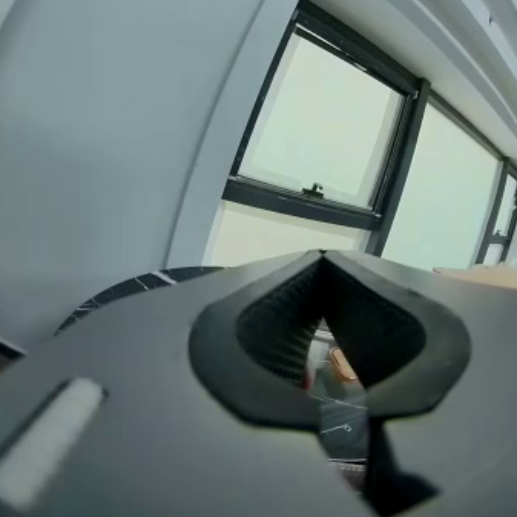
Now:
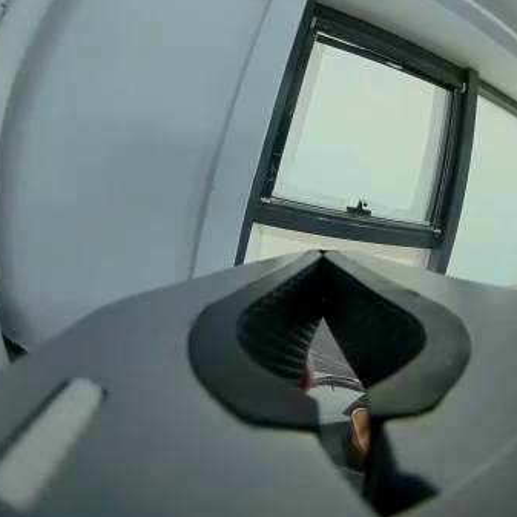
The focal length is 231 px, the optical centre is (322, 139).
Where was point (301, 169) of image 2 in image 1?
[265, 151]
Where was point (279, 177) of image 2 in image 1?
[246, 157]
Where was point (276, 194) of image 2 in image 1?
[242, 172]
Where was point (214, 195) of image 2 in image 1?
[196, 172]
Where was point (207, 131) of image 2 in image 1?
[194, 111]
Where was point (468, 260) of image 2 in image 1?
[401, 243]
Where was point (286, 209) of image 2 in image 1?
[249, 187]
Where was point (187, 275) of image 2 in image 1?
[164, 253]
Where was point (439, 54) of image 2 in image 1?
[400, 62]
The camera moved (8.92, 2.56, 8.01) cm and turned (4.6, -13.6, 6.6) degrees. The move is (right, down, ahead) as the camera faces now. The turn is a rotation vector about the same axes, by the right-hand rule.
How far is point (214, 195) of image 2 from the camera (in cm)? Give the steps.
Match in image 1: (196, 172)
Lens distortion: too large to triangulate
Depth ≈ 52.3 cm
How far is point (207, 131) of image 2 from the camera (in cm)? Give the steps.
Match in image 1: (194, 111)
Lens distortion: too large to triangulate
Depth ≈ 54.2 cm
